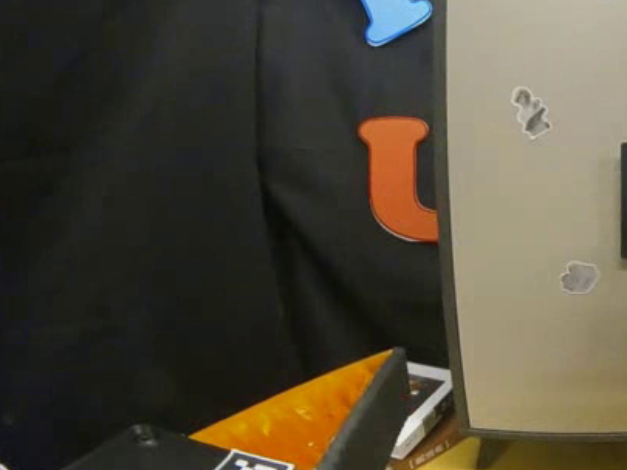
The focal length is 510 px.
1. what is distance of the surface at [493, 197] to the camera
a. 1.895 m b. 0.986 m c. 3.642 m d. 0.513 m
d
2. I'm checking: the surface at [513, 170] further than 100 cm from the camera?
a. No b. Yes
a
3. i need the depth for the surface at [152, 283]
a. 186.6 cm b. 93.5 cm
b
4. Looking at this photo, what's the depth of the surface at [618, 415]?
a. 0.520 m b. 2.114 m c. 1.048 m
a
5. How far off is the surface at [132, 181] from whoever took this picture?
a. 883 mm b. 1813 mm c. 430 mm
a
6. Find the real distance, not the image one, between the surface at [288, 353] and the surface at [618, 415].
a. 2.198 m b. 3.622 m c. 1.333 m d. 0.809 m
d
